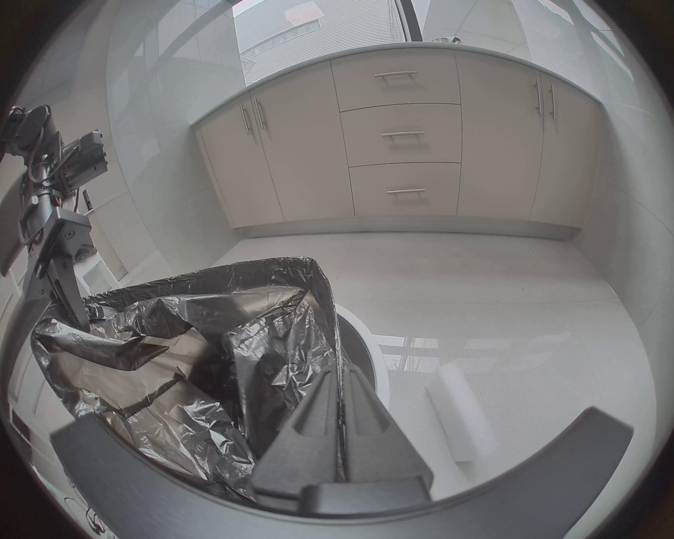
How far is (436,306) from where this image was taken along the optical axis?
480 millimetres

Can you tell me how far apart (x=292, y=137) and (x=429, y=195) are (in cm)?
62.1

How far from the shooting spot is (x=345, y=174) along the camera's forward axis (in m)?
0.71

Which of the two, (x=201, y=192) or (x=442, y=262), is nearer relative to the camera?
(x=442, y=262)

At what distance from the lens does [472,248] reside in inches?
26.11

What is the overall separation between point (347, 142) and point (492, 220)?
0.73m

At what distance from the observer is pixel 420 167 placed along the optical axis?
0.61m

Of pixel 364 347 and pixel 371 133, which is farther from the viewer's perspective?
pixel 371 133

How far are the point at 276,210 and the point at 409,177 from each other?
0.66 meters

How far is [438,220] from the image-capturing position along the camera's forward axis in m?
0.76

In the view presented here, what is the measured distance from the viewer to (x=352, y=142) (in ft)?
2.03

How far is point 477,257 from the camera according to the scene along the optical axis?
24.15 inches

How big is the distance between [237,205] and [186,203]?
0.934 ft

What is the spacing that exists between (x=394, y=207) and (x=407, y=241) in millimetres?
160

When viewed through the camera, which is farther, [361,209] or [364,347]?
[361,209]

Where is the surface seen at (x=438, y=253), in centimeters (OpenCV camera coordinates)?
(41.0, -6.7, 67.7)

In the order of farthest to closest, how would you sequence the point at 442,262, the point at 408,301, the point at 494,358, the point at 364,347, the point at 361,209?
the point at 361,209, the point at 442,262, the point at 408,301, the point at 494,358, the point at 364,347

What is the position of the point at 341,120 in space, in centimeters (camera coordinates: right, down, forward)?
(1.4, -56.9, 57.4)

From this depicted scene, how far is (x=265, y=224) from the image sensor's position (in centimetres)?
103.1

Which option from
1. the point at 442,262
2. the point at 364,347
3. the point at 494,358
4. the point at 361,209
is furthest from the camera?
the point at 361,209

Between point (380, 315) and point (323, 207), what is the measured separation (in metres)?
0.57

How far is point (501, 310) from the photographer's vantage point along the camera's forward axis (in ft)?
1.35

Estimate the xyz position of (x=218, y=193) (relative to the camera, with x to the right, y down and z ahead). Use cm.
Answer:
(-70.3, -45.3, 91.2)
